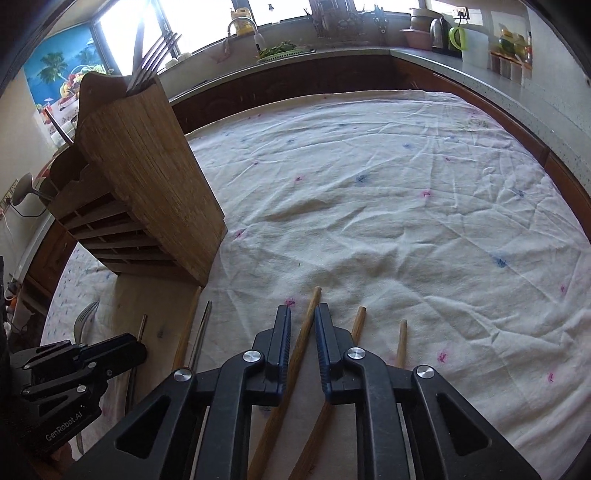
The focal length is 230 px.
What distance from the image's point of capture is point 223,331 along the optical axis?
13.1cm

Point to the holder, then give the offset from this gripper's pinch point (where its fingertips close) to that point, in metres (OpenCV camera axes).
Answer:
[148, 177], offset (-0.085, -0.078, -0.030)

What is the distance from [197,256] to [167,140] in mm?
82

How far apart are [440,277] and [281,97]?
3.704 feet

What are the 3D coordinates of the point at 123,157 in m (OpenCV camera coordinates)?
(-0.089, -0.048, 0.081)

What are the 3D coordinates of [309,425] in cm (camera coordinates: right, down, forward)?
(0.5, 8.6, 8.9)

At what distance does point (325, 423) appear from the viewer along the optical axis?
89mm

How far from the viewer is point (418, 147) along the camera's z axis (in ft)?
0.652

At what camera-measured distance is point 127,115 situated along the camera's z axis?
0.247 feet

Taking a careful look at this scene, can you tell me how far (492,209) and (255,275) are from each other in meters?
0.196

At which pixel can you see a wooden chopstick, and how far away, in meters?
(310,307), 0.128 meters

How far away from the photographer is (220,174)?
0.801 feet

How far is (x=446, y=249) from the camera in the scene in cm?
12.8

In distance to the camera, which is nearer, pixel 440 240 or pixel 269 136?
pixel 440 240

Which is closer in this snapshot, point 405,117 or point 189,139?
point 405,117

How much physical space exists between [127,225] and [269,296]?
9.9 cm

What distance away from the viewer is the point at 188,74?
1149 mm

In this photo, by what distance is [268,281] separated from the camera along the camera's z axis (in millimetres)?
146
